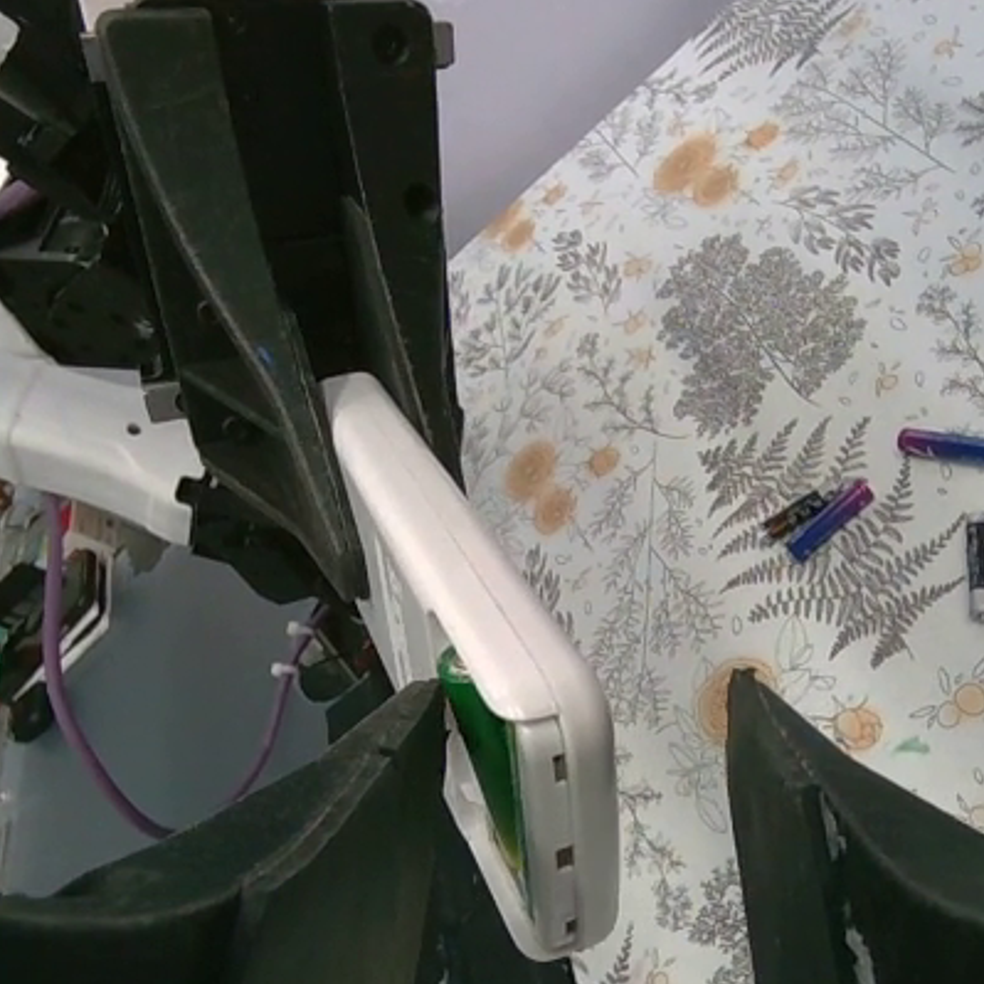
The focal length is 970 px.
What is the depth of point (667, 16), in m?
0.68
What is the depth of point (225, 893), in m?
0.07
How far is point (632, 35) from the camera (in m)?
0.68
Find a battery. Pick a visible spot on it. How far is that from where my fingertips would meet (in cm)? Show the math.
Where the fingertips would meet: pixel (586, 700), depth ≈ 14.9 cm
Battery: pixel (487, 736), depth ≈ 13.7 cm
Ahead = object depth - fingertip depth = 13.7 - 14.9 = -1.2 cm
Right of the fingertips ≈ -1.4 cm
Down from the fingertips ≈ 0.4 cm
Straight-line distance = √(ahead² + right² + down²) = √((-1.2)² + (-1.4)² + 0.4²) = 1.9 cm
